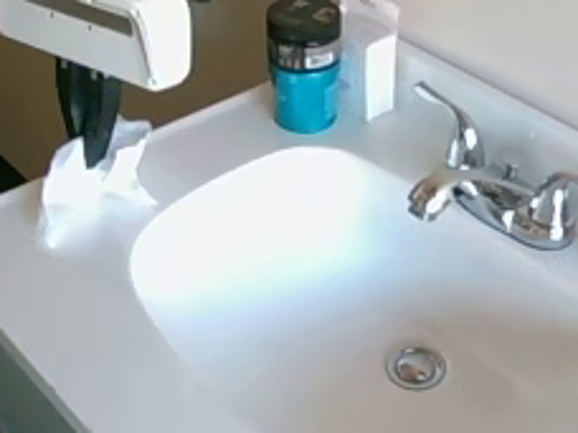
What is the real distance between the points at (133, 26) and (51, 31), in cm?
10.0
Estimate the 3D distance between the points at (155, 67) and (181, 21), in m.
0.042
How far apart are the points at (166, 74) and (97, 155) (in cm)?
12.8
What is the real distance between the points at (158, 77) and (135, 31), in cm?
3.9
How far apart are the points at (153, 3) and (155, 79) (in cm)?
5.9
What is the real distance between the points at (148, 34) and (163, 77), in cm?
3.7
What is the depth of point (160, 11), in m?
0.760
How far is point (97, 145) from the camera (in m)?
0.851
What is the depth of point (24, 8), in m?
0.840
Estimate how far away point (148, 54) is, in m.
0.763
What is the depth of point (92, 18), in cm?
79.6
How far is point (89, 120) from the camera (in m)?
0.843
